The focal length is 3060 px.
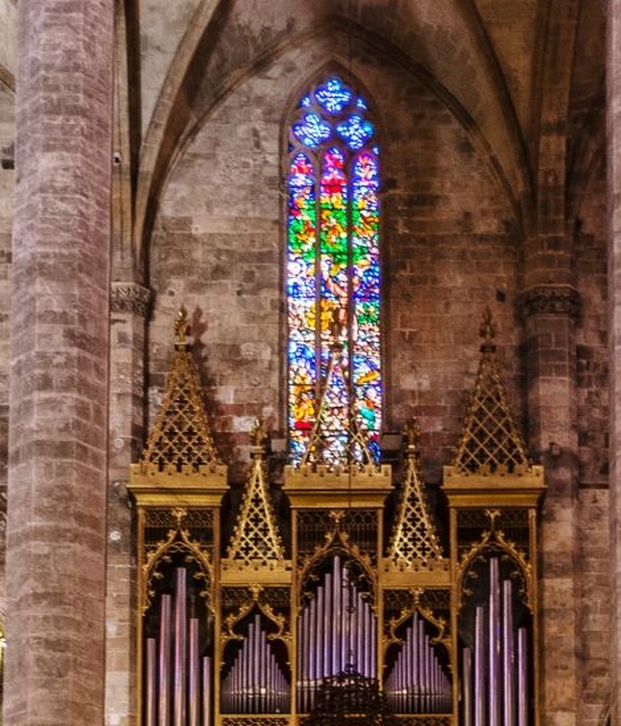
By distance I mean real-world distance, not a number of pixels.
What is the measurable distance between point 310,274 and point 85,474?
9.17m

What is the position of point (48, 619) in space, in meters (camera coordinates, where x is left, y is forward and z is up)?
(2.19, 25.57, -2.14)

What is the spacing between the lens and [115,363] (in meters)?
34.0

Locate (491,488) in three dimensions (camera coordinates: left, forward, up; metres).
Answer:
(-1.97, 33.25, -1.36)

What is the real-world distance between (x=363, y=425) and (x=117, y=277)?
3.22 meters

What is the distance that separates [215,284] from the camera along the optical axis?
114 ft

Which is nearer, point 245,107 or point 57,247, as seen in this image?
point 57,247

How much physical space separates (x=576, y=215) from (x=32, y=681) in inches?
460

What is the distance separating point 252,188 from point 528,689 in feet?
21.8

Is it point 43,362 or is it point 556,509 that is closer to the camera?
point 43,362

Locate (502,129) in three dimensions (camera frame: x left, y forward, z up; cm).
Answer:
(-219, 3486, 267)

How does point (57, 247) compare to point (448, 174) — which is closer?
point (57, 247)

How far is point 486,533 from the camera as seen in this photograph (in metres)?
33.2

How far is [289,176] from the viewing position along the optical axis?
35.2 metres

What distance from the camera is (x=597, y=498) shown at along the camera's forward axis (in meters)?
33.8

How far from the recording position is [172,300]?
3454 centimetres

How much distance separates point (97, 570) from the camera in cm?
2614

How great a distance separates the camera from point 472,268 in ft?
115

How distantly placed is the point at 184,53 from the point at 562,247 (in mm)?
4780

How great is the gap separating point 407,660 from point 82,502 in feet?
25.3

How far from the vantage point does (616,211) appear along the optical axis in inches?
1065
